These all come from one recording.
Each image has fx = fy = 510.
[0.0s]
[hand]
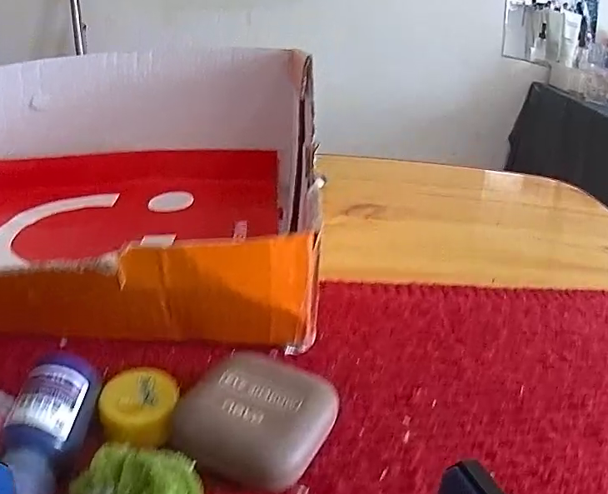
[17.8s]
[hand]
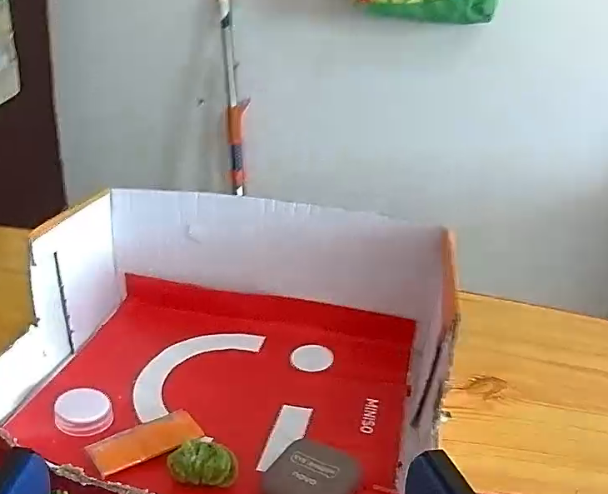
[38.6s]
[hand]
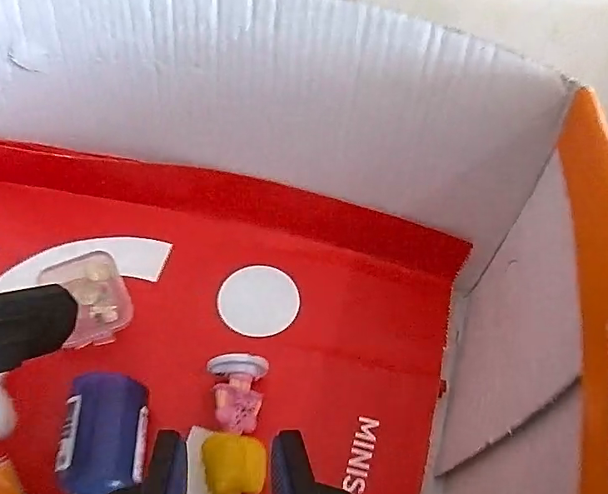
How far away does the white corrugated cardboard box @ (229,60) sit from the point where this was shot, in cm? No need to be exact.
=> 23
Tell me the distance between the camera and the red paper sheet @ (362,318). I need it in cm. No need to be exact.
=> 24
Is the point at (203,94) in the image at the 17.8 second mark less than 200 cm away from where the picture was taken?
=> Yes.
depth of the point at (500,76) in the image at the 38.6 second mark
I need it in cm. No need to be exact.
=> 20
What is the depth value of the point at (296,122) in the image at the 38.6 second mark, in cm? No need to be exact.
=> 24
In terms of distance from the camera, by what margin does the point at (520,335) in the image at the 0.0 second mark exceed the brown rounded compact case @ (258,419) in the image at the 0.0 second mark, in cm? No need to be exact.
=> 9
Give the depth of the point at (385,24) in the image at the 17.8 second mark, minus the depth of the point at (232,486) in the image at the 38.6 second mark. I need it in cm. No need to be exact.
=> 101
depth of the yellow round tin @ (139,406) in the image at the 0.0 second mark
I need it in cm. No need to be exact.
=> 16
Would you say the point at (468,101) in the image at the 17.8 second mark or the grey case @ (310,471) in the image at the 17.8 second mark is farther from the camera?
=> point at (468,101) in the image at the 17.8 second mark
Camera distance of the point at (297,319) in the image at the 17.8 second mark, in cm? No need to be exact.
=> 42
